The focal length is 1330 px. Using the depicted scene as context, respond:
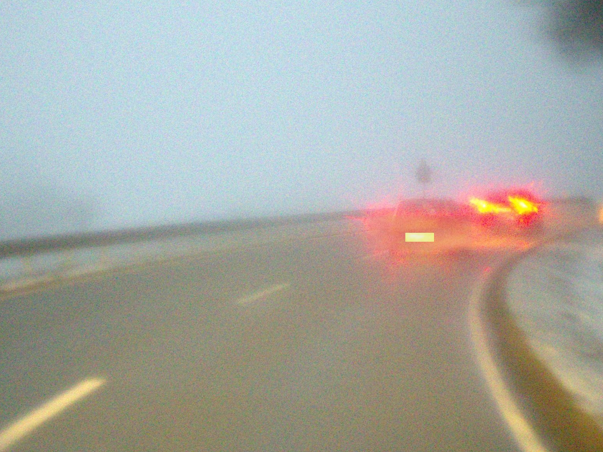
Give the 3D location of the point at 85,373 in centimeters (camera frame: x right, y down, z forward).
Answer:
(-180, 122, 1107)

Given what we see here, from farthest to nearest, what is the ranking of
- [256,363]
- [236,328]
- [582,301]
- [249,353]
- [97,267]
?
[97,267]
[582,301]
[236,328]
[249,353]
[256,363]

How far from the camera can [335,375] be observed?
37.4ft

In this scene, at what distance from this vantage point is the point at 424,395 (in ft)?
34.7

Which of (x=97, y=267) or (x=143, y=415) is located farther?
(x=97, y=267)

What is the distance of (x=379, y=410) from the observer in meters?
9.72

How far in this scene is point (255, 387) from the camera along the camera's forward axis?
34.9ft

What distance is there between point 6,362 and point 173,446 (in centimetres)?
419

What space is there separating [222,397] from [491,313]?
810 centimetres

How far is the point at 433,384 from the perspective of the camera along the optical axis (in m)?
11.1

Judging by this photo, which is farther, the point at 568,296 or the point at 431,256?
the point at 431,256

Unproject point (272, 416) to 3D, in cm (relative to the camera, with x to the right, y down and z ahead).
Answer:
(-21, 135, 947)

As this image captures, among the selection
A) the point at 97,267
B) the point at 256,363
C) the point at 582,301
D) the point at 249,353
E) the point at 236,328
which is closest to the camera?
the point at 256,363

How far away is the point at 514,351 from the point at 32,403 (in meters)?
5.73

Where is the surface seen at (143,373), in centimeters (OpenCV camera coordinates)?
(-136, 126, 1142)

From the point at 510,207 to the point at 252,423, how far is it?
33.8m

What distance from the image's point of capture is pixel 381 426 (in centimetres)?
912

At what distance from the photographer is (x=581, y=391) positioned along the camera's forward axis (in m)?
10.2

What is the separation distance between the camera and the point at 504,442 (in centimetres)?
845

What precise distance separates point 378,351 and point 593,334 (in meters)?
4.35

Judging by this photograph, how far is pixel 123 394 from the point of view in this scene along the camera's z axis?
10201 mm

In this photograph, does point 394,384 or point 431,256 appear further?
point 431,256

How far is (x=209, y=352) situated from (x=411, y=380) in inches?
101
